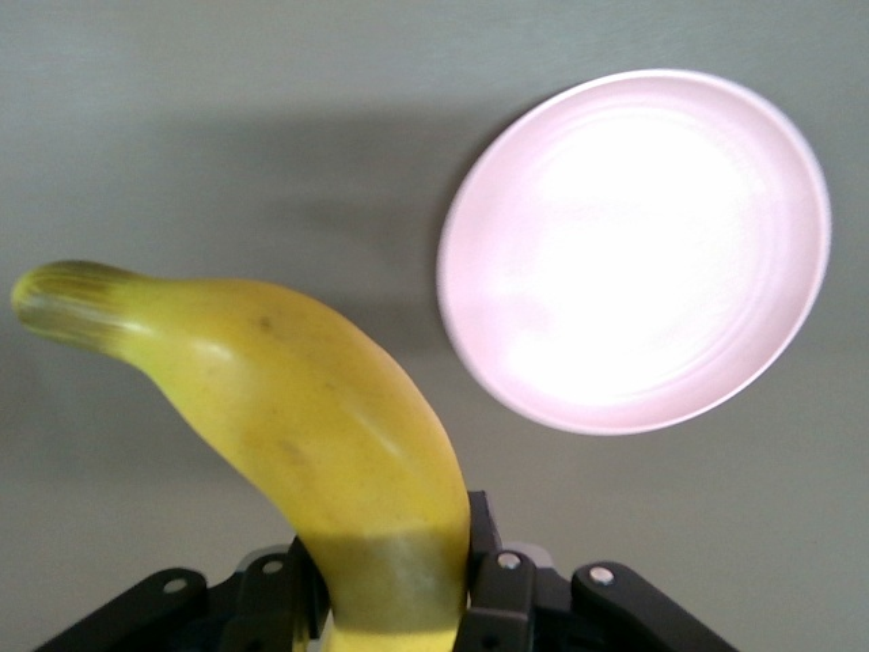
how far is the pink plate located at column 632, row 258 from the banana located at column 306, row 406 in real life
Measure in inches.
Looks like 9.5 in.

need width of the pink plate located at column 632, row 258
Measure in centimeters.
20.1 cm wide.

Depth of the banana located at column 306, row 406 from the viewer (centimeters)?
About 9.4 cm from the camera.

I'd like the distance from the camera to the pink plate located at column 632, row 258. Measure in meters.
0.289 m.

